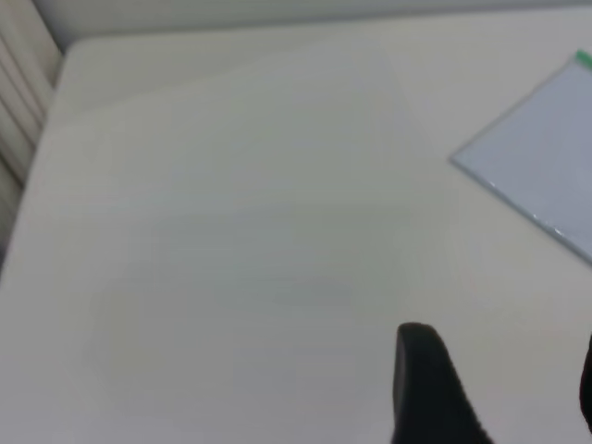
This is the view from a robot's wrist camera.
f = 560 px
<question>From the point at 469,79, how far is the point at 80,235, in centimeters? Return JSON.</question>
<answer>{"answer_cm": 46.2}</answer>
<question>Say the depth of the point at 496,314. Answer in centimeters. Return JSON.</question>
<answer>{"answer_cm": 51.5}</answer>
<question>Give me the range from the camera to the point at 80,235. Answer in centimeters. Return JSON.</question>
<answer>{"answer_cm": 58.5}</answer>
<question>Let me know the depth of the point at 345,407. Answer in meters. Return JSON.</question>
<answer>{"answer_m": 0.483}</answer>
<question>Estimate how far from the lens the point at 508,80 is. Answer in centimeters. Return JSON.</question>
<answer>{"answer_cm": 65.2}</answer>
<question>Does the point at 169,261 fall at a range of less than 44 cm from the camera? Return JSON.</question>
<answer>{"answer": false}</answer>
